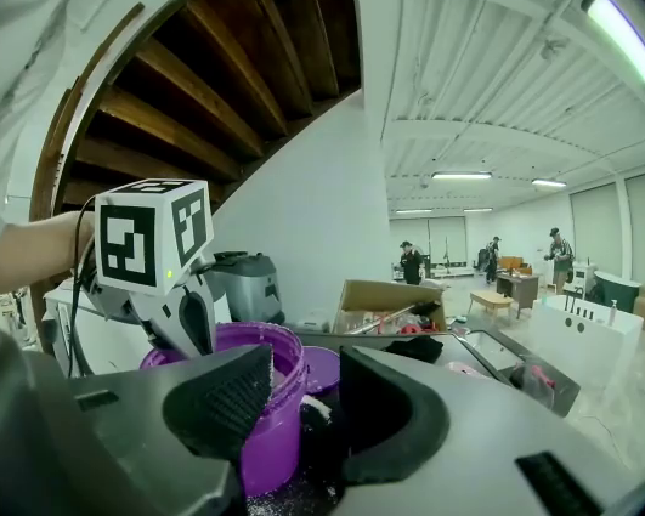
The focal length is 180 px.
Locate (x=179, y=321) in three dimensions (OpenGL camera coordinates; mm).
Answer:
(-132, -60, -136)

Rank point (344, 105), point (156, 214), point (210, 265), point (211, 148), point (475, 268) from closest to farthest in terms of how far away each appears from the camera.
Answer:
point (156, 214) → point (210, 265) → point (211, 148) → point (344, 105) → point (475, 268)

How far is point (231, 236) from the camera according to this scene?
155.1 cm

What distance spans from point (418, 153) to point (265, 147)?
2522 mm

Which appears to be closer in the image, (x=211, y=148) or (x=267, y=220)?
(x=211, y=148)

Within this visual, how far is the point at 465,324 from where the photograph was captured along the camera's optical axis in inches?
44.22

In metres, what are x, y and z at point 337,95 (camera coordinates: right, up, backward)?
(0.152, 1.370, -1.250)

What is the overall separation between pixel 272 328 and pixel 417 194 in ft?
14.49

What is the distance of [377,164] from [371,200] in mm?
322

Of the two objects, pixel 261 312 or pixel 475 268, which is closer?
pixel 261 312

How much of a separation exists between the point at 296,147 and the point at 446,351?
64.10 inches

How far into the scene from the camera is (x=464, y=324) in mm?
1112

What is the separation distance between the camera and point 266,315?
1.12 meters

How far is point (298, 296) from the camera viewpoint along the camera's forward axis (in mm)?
1552

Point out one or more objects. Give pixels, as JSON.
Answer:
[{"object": "tub", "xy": [261, 419]}]

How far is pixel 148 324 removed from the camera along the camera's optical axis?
10.9cm

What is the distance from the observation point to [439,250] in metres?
4.08

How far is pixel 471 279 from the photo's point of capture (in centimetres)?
414.3
